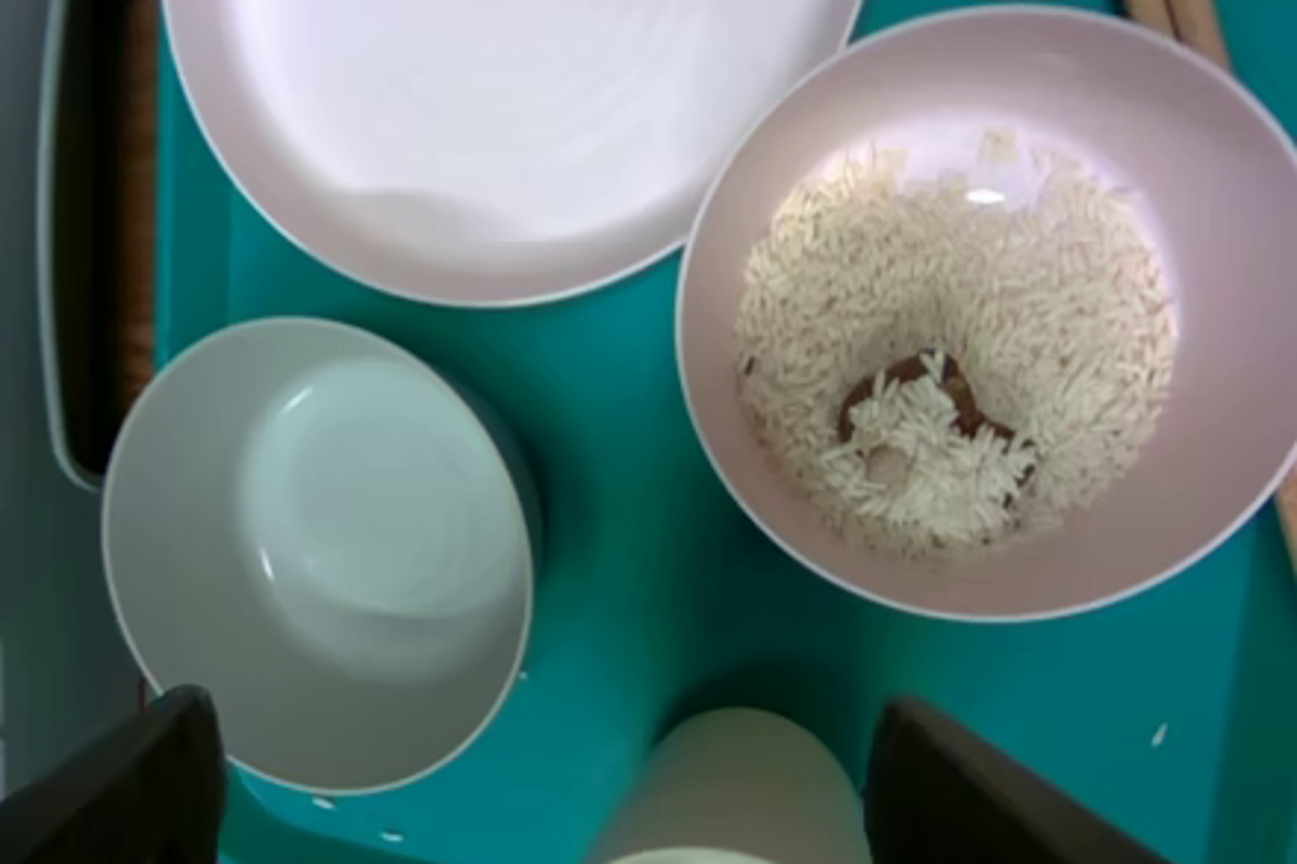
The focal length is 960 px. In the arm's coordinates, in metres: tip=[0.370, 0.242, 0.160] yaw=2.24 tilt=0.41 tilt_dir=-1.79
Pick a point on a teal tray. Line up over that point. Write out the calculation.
Teal tray: at (682, 617)
Going straight down, the gripper lands at: (708, 458)
Gap right in the image ≈ -0.006 m
Gap up in the image ≈ -0.044 m
Image right, in the arm's axes = (cos(yaw), sin(yaw)) = (cos(2.24), sin(2.24)) = (-0.620, 0.784)
Image up, in the arm's axes = (-sin(yaw), cos(yaw)) = (-0.784, -0.620)
Move = gap right × image right + gap up × image up = -0.006 × (-0.620, 0.784) + (-0.044) × (-0.784, -0.620) = (0.038, 0.023) m
Goal = tip + move = (0.370, 0.242) + (0.038, 0.023) = (0.408, 0.265) m
Distance to move = √(0.038² + 0.023²) = 0.044 m
Lined up already (within 0.02 m)? 0.044 ≥ 0.02, so no
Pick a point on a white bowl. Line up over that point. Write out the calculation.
White bowl: at (1062, 72)
Going straight down, the gripper lands at: (708, 458)
Gap right in the image ≈ 0.073 m
Gap up in the image ≈ 0.089 m
Image right, in the arm's axes = (cos(yaw), sin(yaw)) = (cos(2.24), sin(2.24)) = (-0.620, 0.784)
Image up, in the arm's axes = (-sin(yaw), cos(yaw)) = (-0.784, -0.620)
Move = gap right × image right + gap up × image up = 0.073 × (-0.620, 0.784) + 0.089 × (-0.784, -0.620) = (-0.115, 0.002) m
Goal = tip + move = (0.370, 0.242) + (-0.115, 0.002) = (0.255, 0.244) m
Distance to move = √((-0.115)² + 0.002²) = 0.115 m
Lined up already (within 0.02 m)? 0.115 ≥ 0.02, so no
